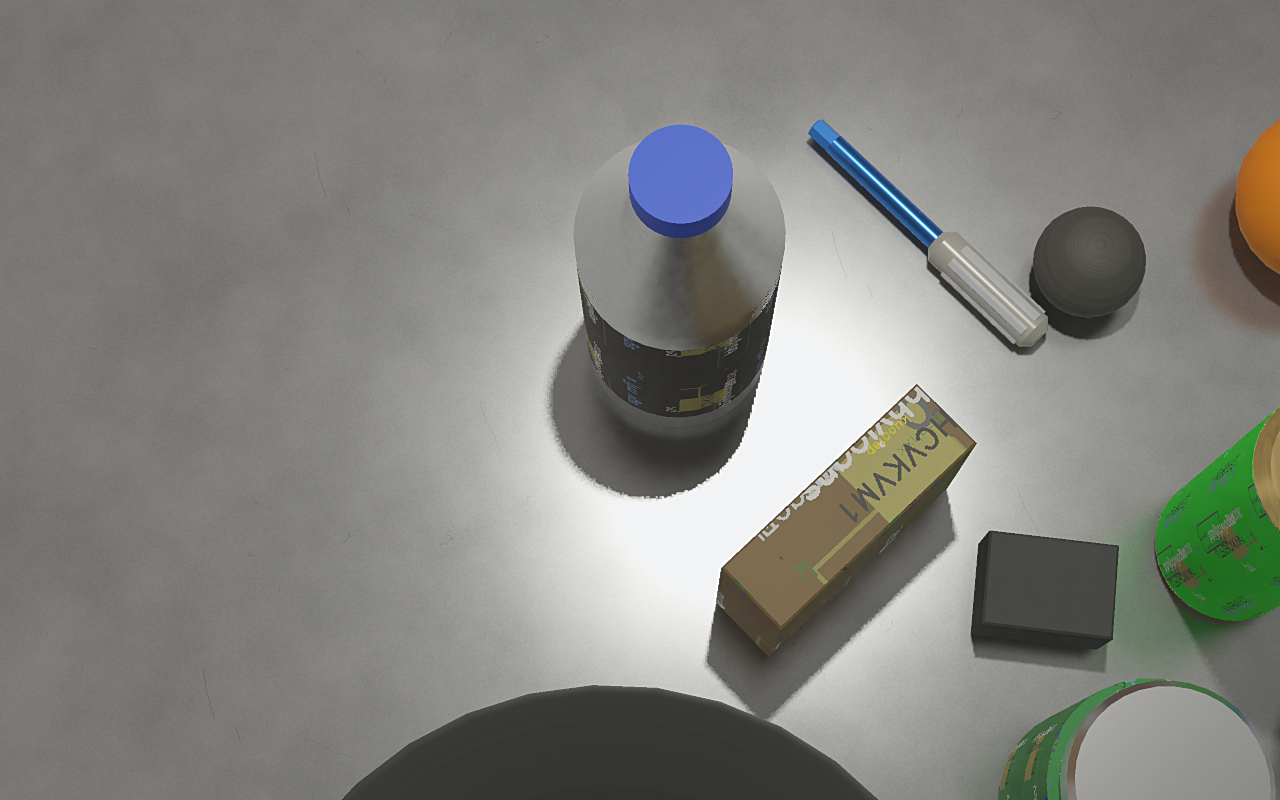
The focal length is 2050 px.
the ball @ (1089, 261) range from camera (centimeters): 72.0
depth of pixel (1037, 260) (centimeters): 73.5
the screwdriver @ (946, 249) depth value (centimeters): 74.7
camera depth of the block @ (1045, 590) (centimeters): 70.2
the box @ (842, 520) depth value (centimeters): 66.2
